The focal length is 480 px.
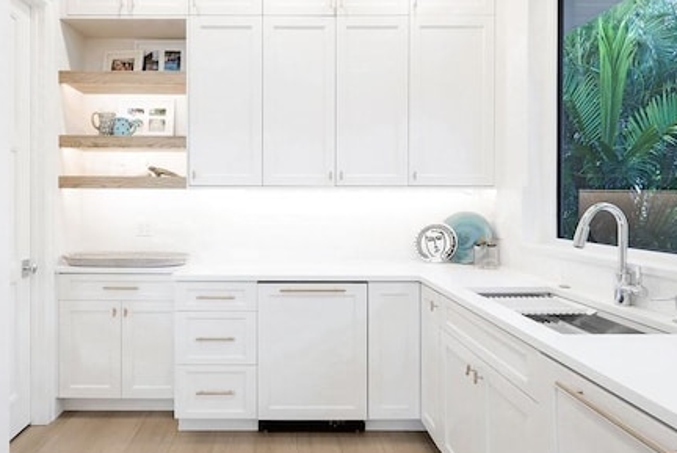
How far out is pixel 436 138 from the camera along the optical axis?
3.02 meters

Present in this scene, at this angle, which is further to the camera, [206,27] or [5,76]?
[206,27]

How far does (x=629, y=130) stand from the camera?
2.21 metres

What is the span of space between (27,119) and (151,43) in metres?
0.98

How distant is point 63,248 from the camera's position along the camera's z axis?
2.83 meters

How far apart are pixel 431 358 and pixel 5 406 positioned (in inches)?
76.6

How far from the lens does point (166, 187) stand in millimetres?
2854

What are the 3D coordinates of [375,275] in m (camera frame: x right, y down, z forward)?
(0.19, 0.26, 2.70)

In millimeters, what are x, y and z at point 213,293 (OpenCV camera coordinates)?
(-695, 372, 2624)

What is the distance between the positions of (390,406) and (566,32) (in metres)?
2.21

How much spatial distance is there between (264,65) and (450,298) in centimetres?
171

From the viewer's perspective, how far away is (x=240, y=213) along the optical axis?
320cm

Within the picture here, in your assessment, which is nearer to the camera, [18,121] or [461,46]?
[18,121]

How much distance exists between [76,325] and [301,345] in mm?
1349

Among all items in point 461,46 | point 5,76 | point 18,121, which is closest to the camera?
point 5,76

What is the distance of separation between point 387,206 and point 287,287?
1007 mm

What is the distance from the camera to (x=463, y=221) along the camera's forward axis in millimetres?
3155

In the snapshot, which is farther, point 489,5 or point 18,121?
point 489,5

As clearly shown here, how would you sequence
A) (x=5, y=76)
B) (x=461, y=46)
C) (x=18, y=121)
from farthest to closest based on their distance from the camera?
(x=461, y=46) → (x=18, y=121) → (x=5, y=76)

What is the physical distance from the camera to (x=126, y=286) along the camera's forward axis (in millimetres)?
2744

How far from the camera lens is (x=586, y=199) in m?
2.52

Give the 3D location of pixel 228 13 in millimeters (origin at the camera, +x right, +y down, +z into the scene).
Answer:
(-670, -1285, 2805)

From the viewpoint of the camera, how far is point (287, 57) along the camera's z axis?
2868mm
